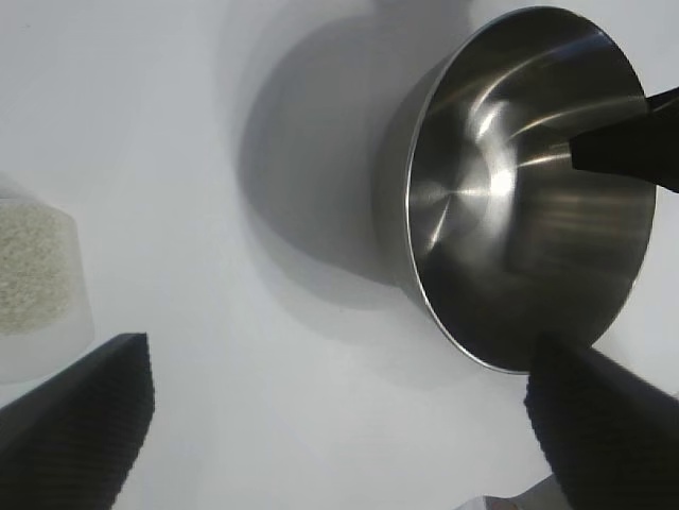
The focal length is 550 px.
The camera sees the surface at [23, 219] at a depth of 26.9 cm.
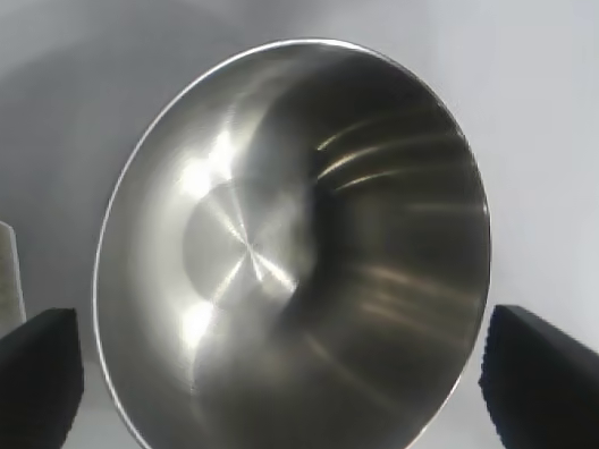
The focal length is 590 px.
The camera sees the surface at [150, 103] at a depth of 32.4 cm.
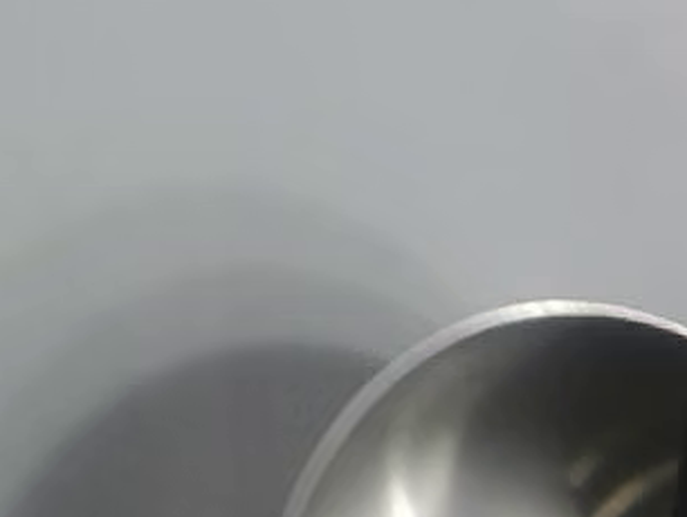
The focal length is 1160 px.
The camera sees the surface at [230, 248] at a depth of 41.1 cm.
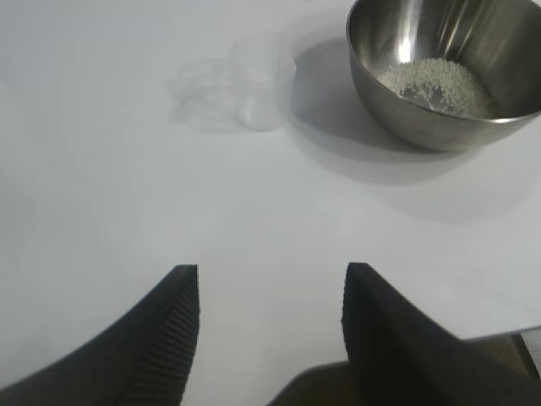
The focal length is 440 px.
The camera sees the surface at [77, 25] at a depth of 52.4 cm.
